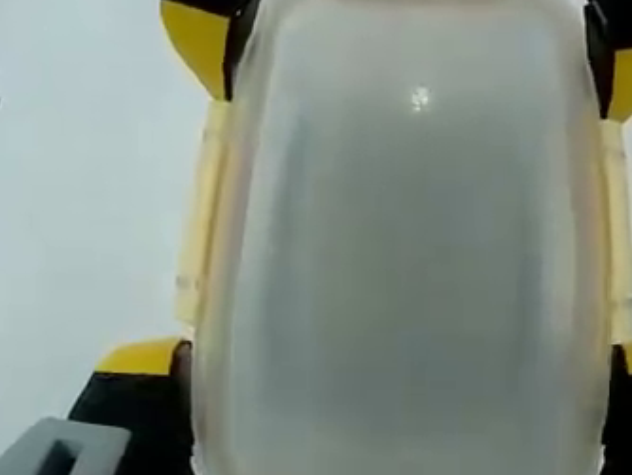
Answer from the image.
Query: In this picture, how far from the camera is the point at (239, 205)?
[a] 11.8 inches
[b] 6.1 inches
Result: b
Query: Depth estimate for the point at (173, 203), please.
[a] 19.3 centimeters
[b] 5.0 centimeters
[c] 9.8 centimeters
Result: a
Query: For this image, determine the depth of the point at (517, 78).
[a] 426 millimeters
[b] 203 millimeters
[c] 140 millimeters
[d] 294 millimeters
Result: c
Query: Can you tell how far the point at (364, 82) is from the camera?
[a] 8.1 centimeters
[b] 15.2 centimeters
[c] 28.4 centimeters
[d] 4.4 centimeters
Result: b
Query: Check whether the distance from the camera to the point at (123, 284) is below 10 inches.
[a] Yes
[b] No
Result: a
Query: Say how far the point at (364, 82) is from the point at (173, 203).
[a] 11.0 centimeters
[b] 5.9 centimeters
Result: a
